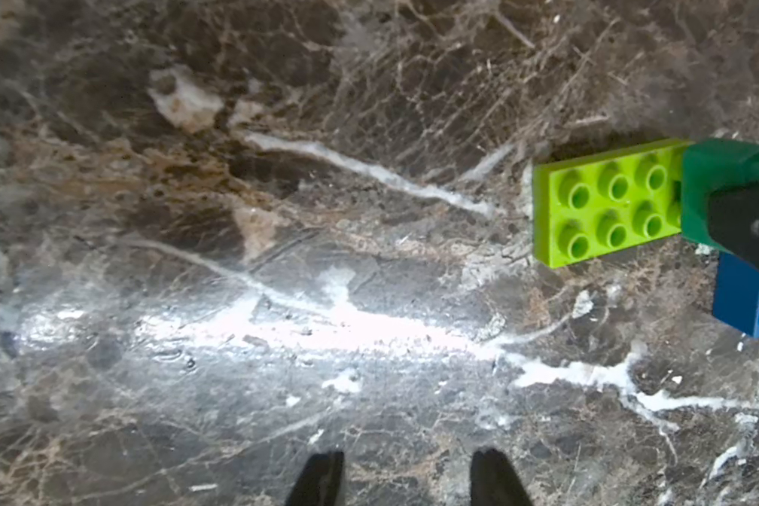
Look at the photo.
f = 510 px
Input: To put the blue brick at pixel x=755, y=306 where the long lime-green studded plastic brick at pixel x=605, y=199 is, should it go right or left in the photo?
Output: left
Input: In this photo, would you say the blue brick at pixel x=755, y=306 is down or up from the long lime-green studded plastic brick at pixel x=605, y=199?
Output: down
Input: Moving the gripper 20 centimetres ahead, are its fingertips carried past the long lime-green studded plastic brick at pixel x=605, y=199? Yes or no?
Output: yes
